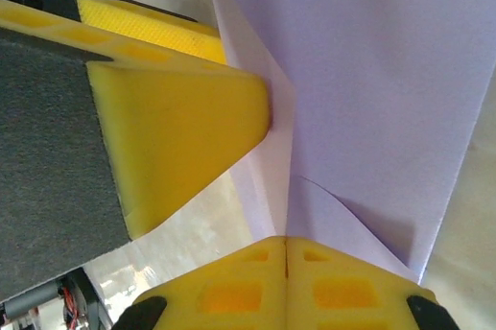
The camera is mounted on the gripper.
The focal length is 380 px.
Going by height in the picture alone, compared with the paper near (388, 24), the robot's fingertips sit lower.
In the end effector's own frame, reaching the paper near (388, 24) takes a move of 2.4 cm right, 5.3 cm up and 2.0 cm forward.
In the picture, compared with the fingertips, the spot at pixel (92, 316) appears lower.
